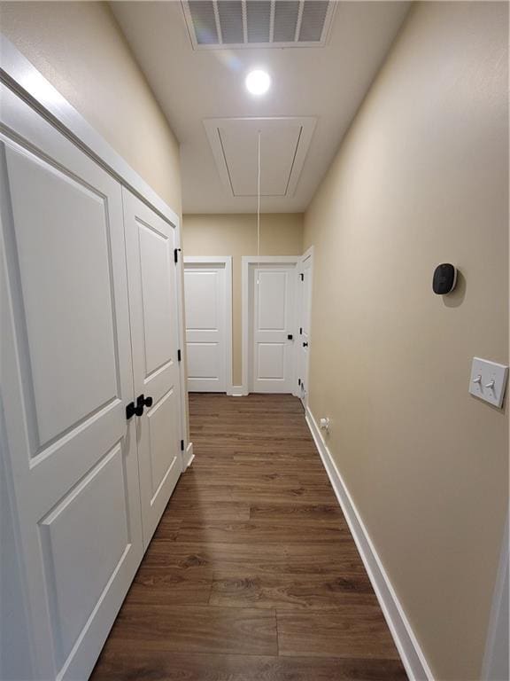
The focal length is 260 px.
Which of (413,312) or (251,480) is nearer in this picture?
(413,312)

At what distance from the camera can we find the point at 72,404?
845 mm

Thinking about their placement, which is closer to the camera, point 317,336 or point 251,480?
point 251,480

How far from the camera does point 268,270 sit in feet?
11.9

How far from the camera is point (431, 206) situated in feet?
2.99

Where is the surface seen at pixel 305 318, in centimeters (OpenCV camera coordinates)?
(65, -28, 331)

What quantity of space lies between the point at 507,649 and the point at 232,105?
2477 millimetres

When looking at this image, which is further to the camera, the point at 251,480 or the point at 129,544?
the point at 251,480

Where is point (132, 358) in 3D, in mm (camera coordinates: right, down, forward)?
(-590, 87, 1231)

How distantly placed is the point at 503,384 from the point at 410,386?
1.32 ft

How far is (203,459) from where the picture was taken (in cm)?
227

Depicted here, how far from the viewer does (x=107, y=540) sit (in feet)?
3.43

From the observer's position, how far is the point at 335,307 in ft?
6.73

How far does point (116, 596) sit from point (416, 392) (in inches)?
60.2

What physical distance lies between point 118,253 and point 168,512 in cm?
162

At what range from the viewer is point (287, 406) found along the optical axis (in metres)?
3.44

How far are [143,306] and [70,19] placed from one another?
39.8 inches

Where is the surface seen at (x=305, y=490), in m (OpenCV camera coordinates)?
(0.37, 1.11, 1.90)

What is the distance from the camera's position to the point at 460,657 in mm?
767

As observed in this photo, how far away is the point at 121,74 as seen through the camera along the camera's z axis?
1132 mm

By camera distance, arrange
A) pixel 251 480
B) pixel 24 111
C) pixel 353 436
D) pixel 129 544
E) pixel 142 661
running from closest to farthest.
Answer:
pixel 24 111
pixel 142 661
pixel 129 544
pixel 353 436
pixel 251 480

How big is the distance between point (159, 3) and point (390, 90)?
3.41 feet

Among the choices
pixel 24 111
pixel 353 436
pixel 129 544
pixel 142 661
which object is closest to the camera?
pixel 24 111
